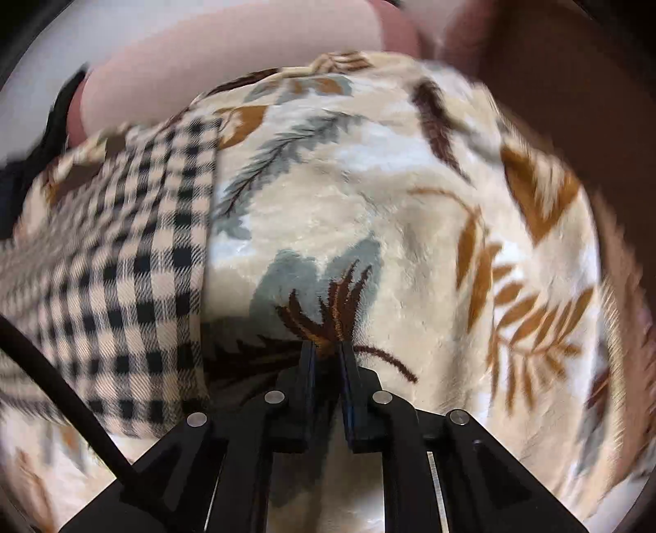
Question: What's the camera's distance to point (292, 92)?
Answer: Looks like 0.300 m.

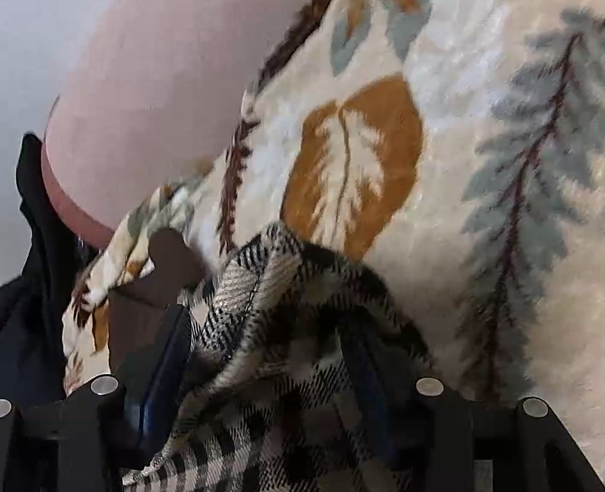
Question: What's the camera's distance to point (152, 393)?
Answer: Looks like 0.075 m.

